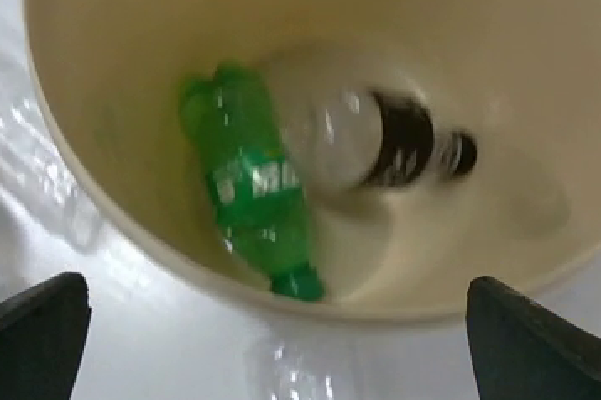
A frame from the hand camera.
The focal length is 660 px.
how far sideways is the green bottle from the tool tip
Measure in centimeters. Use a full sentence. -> Laterally, the green bottle lies away from the gripper tips by 2.2 cm left.
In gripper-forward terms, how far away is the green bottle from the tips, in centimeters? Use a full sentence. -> The forward offset of the green bottle from the gripper's fingertips along the tool axis is 16.0 cm.
